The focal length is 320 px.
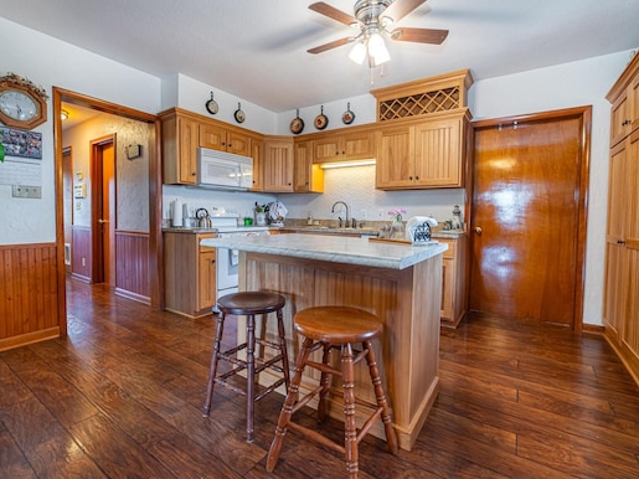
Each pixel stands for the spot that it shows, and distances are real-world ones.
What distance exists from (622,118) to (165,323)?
4.43 m

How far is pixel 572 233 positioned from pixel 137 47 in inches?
178

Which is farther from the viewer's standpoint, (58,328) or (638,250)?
(58,328)

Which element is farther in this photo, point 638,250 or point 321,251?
point 638,250

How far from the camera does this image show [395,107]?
3681 mm

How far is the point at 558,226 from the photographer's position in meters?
3.20

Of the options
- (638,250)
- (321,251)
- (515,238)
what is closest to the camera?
(321,251)

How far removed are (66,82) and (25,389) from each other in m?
2.52

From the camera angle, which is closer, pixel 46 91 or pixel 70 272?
pixel 46 91

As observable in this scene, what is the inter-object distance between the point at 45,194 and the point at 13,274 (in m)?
0.70

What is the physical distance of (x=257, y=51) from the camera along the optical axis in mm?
2924

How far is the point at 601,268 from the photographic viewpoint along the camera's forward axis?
3.00 meters

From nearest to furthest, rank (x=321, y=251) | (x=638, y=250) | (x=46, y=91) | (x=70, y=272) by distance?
(x=321, y=251), (x=638, y=250), (x=46, y=91), (x=70, y=272)

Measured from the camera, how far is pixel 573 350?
2.65 meters

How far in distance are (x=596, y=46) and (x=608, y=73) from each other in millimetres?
325

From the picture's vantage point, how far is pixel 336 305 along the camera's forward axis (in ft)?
5.50

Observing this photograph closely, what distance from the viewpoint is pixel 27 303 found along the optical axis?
2700 millimetres

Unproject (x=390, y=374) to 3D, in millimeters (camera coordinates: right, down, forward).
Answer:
(347, 657, 1581)

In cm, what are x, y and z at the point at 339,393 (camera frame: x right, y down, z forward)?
(11, 82, 173)

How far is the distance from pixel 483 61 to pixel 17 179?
421cm

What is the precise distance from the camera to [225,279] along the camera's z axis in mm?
3600

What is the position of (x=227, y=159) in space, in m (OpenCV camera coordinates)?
(-1.11, -0.97, 3.86)

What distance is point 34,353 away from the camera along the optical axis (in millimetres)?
2514
